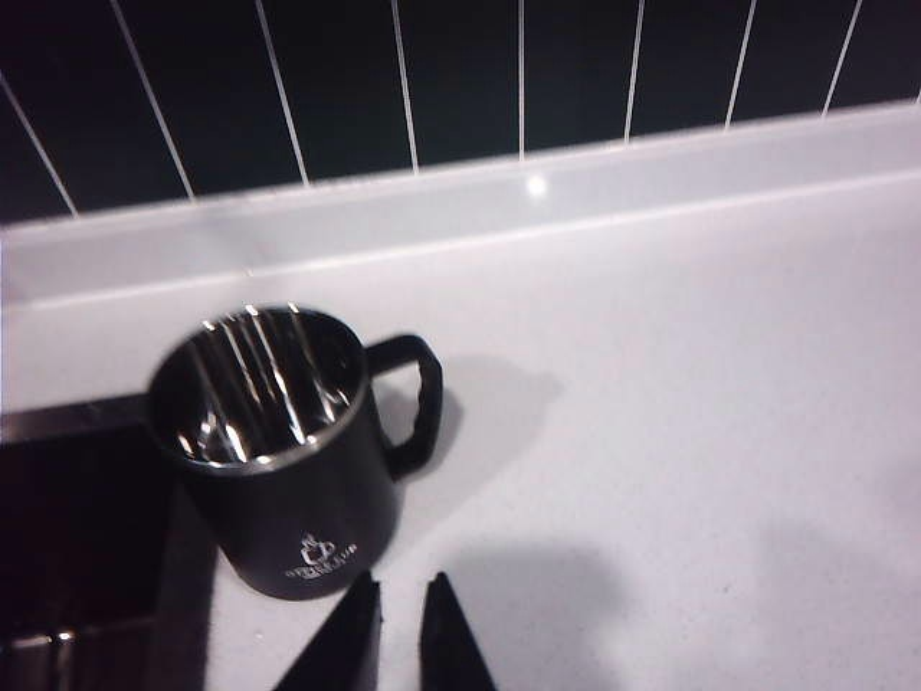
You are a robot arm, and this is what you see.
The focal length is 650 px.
Which way should I jog the tool to line it up with the black mug @ [264, 418], left or right?
a: left
b: right
a
Can you tell me the distance from the gripper's fingers to the handle @ [407, 457]?
a: 0.484 meters
b: 0.229 meters
b
